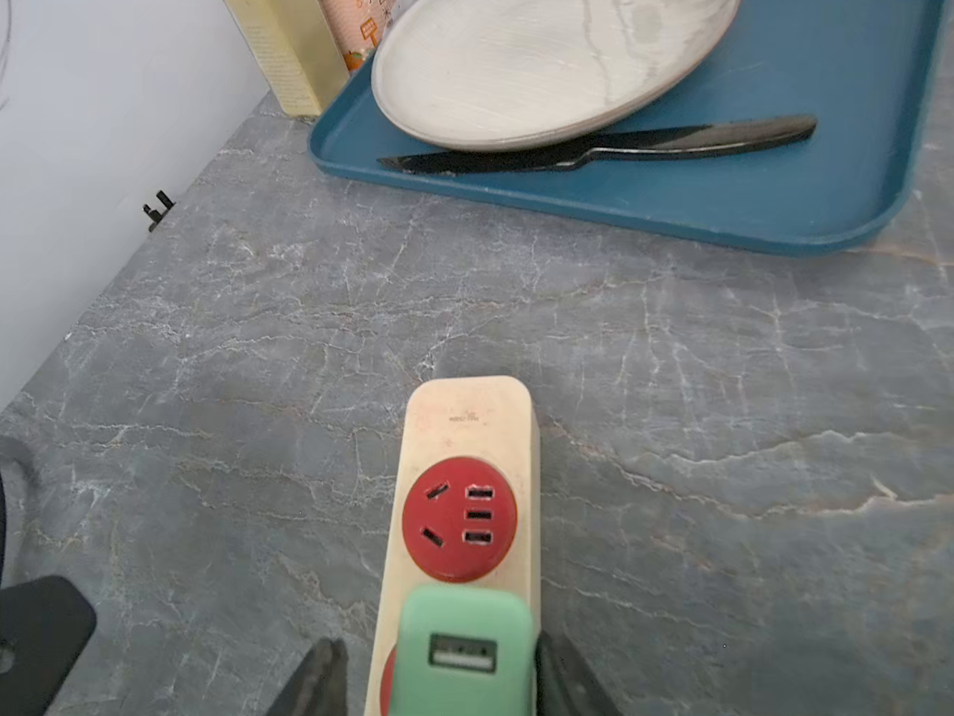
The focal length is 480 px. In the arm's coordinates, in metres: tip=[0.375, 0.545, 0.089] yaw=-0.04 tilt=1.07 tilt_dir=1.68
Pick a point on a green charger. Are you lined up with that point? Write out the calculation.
Green charger: at (462, 709)
Going straight down, the gripper lands at: (443, 660)
Offset right in the image ≈ 0.006 m
Offset up in the image ≈ -0.008 m
Image right, in the arm's axes = (cos(yaw), sin(yaw)) = (cos(-0.04), sin(-0.04)) = (0.999, -0.040)
Image up, in the arm's axes = (-sin(yaw), cos(yaw)) = (0.040, 0.999)
Move = offset right × image right + offset up × image up = 0.006 × (0.999, -0.040) + (-0.008) × (0.040, 0.999) = (0.006, -0.008) m
Goal = tip + move = (0.375, 0.545) + (0.006, -0.008) = (0.381, 0.537) m
Distance to move = √(0.006² + (-0.008)²) = 0.010 m
Lined up (within 0.02 m)? 0.010 < 0.02, so yes
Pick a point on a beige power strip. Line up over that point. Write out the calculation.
Beige power strip: at (465, 420)
Going straight down, the gripper lands at: (443, 660)
Offset right in the image ≈ -0.002 m
Offset up in the image ≈ 0.073 m
Image right, in the arm's axes = (cos(yaw), sin(yaw)) = (cos(-0.04), sin(-0.04)) = (0.999, -0.040)
Image up, in the arm's axes = (-sin(yaw), cos(yaw)) = (0.040, 0.999)
Move = offset right × image right + offset up × image up = -0.002 × (0.999, -0.040) + 0.073 × (0.040, 0.999) = (0.001, 0.073) m
Goal = tip + move = (0.375, 0.545) + (0.001, 0.073) = (0.376, 0.618) m
Distance to move = √(0.001² + 0.073²) = 0.073 m
Lined up already (within 0.02 m)? 0.073 ≥ 0.02, so no
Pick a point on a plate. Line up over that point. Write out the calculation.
Plate: at (548, 48)
Going straight down, the gripper lands at: (443, 660)
Offset right in the image ≈ 0.052 m
Offset up in the image ≈ 0.305 m
Image right, in the arm's axes = (cos(yaw), sin(yaw)) = (cos(-0.04), sin(-0.04)) = (0.999, -0.040)
Image up, in the arm's axes = (-sin(yaw), cos(yaw)) = (0.040, 0.999)
Move = offset right × image right + offset up × image up = 0.052 × (0.999, -0.040) + 0.305 × (0.040, 0.999) = (0.064, 0.303) m
Goal = tip + move = (0.375, 0.545) + (0.064, 0.303) = (0.439, 0.848) m
Distance to move = √(0.064² + 0.303²) = 0.310 m
Lined up already (within 0.02 m)? 0.310 ≥ 0.02, so no
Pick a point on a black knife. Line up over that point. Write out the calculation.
Black knife: at (622, 148)
Going straight down, the gripper lands at: (443, 660)
Offset right in the image ≈ 0.076 m
Offset up in the image ≈ 0.212 m
Image right, in the arm's axes = (cos(yaw), sin(yaw)) = (cos(-0.04), sin(-0.04)) = (0.999, -0.040)
Image up, in the arm's axes = (-sin(yaw), cos(yaw)) = (0.040, 0.999)
Move = offset right × image right + offset up × image up = 0.076 × (0.999, -0.040) + 0.212 × (0.040, 0.999) = (0.084, 0.209) m
Goal = tip + move = (0.375, 0.545) + (0.084, 0.209) = (0.459, 0.754) m
Distance to move = √(0.084² + 0.209²) = 0.225 m
Lined up already (within 0.02 m)? 0.225 ≥ 0.02, so no
